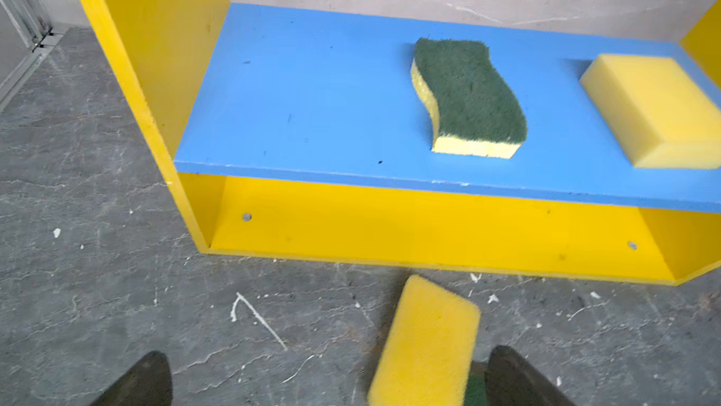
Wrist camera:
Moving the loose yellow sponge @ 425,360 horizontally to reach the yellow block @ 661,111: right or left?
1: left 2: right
2
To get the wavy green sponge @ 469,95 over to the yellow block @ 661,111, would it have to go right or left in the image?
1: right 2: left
1
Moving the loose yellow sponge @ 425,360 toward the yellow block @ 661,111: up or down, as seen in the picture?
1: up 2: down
1
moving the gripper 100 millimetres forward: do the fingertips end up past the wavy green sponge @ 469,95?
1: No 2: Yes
1
